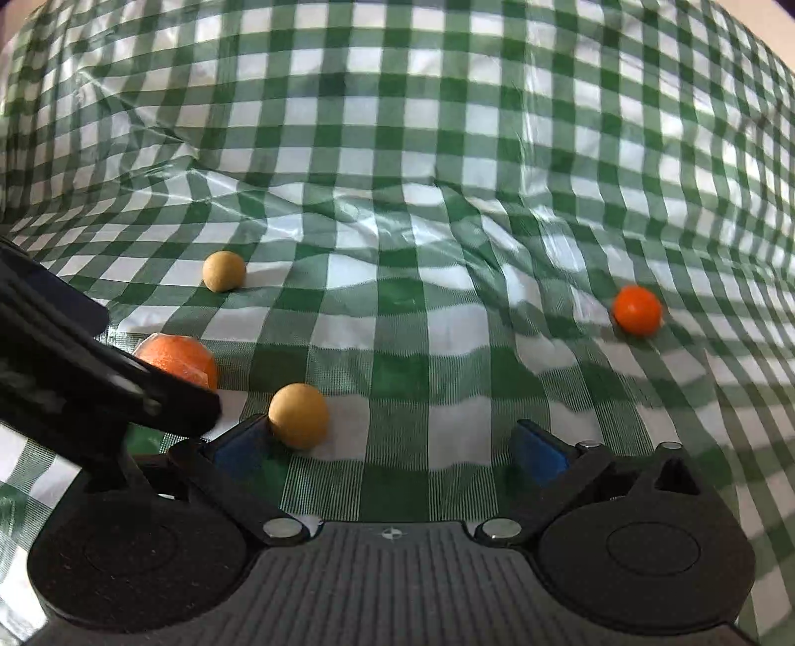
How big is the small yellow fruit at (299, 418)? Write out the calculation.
Physical size ≈ 2.7 cm
Endpoints: (289, 384), (309, 448)
Apparent size = √((309 − 289)² + (448 − 384)²) = 67 px
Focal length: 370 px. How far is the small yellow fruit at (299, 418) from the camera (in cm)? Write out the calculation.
Depth = focal length × physical size / apparent size = 370 × 2.7 / 67 = 14.9 cm
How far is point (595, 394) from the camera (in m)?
0.164
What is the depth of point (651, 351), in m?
0.204
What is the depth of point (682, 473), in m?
0.066
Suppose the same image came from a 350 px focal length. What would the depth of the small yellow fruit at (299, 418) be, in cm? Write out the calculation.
Depth = focal length × physical size / apparent size = 350 × 2.7 / 67 = 14.1 cm
